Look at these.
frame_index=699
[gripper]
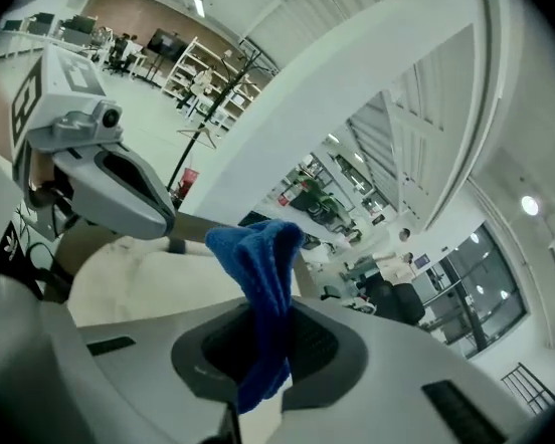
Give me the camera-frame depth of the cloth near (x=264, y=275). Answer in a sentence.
The distance between the lens and the cloth near (x=264, y=275) is 3.5 inches.

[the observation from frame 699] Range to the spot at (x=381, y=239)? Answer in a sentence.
The distance between the lens and the spot at (x=381, y=239) is 174.1 inches.

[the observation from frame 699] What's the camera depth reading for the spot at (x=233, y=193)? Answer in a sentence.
The spot at (x=233, y=193) is at a depth of 21.9 inches.

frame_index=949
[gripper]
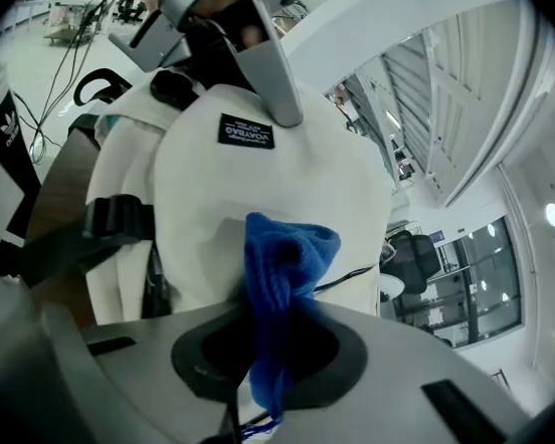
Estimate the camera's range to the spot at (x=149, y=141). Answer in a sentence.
Looking through the camera, the spot at (x=149, y=141) is about 3.4 inches away.

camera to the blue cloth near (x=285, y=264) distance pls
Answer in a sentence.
The image puts the blue cloth near (x=285, y=264) at a depth of 3.4 inches.

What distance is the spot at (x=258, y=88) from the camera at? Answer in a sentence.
The camera sees the spot at (x=258, y=88) at a depth of 3.7 inches.

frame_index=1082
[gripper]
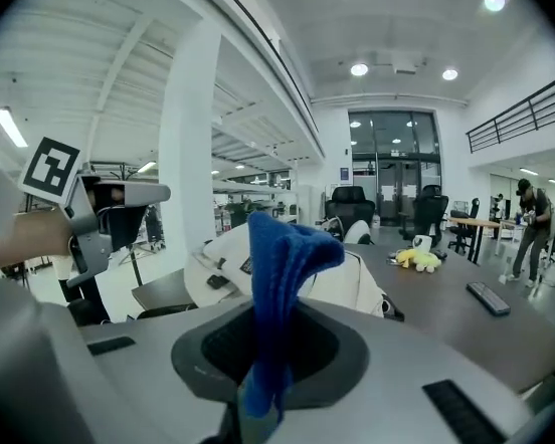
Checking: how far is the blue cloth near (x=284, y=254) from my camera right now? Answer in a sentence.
The range from the camera to the blue cloth near (x=284, y=254) is 3.4 inches.

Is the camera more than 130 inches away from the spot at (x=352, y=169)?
Yes

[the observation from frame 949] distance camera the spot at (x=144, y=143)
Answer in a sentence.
The distance between the lens and the spot at (x=144, y=143) is 3.3 inches.

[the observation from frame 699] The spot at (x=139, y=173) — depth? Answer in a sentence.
The estimated depth of the spot at (x=139, y=173) from the camera is 3.9 inches.

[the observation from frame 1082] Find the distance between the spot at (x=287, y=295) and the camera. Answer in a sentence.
The camera's distance to the spot at (x=287, y=295) comes out to 3.4 inches.

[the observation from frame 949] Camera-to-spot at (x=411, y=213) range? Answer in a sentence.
The spot at (x=411, y=213) has a depth from the camera of 151.5 inches.

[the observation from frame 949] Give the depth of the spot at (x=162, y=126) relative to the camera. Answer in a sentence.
Measured from the camera, the spot at (x=162, y=126) is 3.6 inches away.

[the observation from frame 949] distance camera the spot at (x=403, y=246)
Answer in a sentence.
The spot at (x=403, y=246) appears at a camera distance of 39.7 inches.

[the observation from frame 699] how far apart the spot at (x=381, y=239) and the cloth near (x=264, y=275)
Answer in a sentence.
The distance from the spot at (x=381, y=239) to the cloth near (x=264, y=275) is 218.6 inches.

